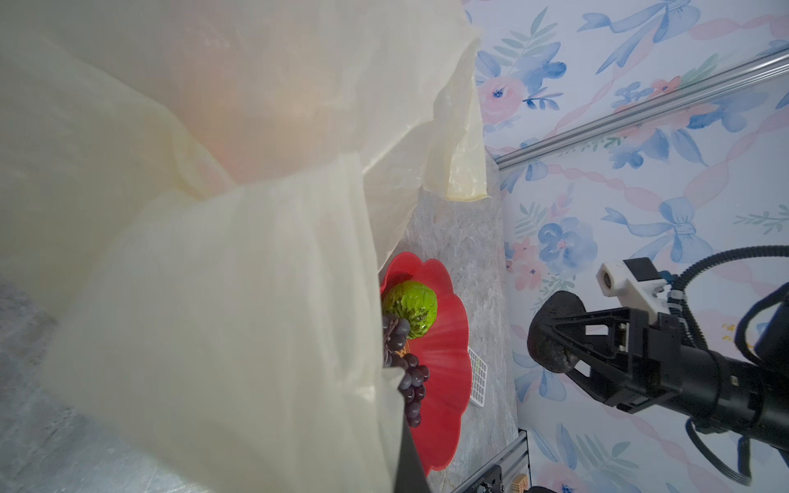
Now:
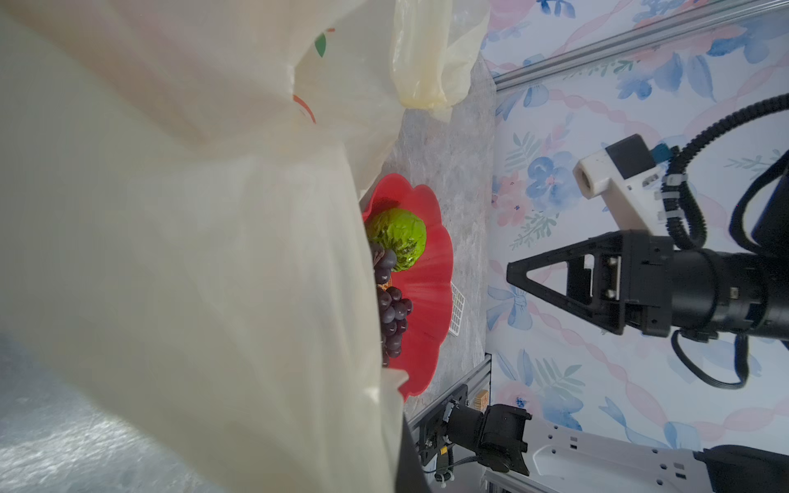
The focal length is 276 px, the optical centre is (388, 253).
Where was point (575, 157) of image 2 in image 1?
[582, 222]
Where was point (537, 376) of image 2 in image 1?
[582, 457]
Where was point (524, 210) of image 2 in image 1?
[540, 274]
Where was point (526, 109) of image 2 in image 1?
[528, 182]
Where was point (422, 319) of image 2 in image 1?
[440, 387]
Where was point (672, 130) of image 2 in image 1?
[669, 193]
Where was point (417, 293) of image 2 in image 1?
[434, 360]
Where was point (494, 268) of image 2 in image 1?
[517, 332]
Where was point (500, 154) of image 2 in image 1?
[510, 222]
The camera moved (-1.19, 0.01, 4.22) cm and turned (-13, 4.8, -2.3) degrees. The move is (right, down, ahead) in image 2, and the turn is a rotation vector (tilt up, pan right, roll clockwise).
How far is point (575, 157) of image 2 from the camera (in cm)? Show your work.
In image 1: (582, 222)
Lens distortion: small
Corrected for the turn = (582, 222) rotated by (13, -4.8, 2.3) degrees = (560, 167)
Parallax in x = 560 - 575 = -15 px
Pixels from centre = 560 - 388 = 172 px
Depth = (focal length × move right - pixels from centre × move ahead) / parallax = (276 × (-1.19) - 172 × 4.22) / (-15) = (-328.44 - 725.84) / (-15) = -1054.28 / (-15) = 70.3 cm
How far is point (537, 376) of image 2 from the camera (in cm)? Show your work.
In image 1: (582, 457)
Lens distortion: small, but non-square pixels can throw off triangulation
Depth by eye ≈ 72.1 cm
